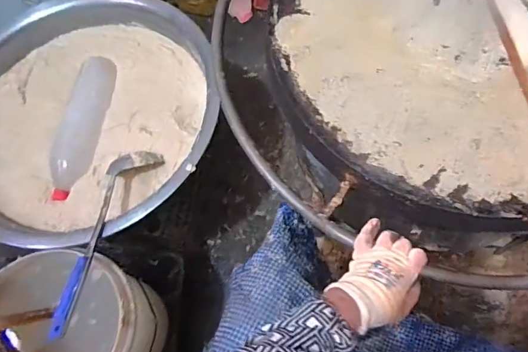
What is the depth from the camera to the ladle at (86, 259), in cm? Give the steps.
Opposite edges: (155, 152), (47, 337)
Real span across the line of sight ≈ 35.8 cm
Span in pixels = sqrt((155 - 47)^2 + (337 - 152)^2) = 214 px
Focal length ≈ 400 px
Distance = focal length * real span / span in pixels = 400 * 35.8 / 214 = 66.9 cm
